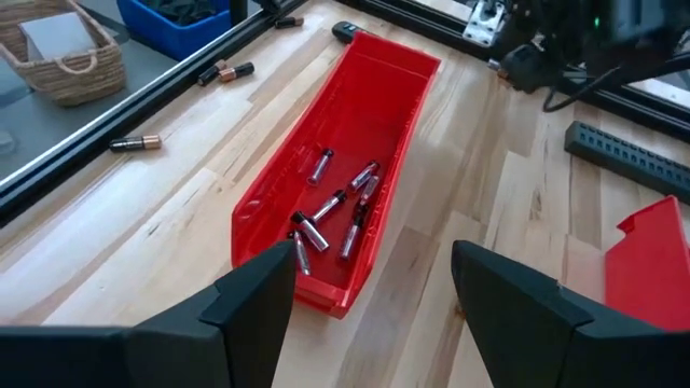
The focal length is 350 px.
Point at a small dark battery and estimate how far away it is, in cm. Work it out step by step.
Location: (140, 143)
Edges: (109, 146), (160, 141)
Size in pixels = √((160 − 109)² + (146 − 141)²) = 51 px
True size ≈ 5.1 cm
Distance = focal length × true size / size in pixels = 350 × 5.1 / 51 = 35.0 cm
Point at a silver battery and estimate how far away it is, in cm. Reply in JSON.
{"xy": [360, 179], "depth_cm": 38.4}
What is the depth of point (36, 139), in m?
1.356
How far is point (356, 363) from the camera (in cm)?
29.0
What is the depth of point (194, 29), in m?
1.642
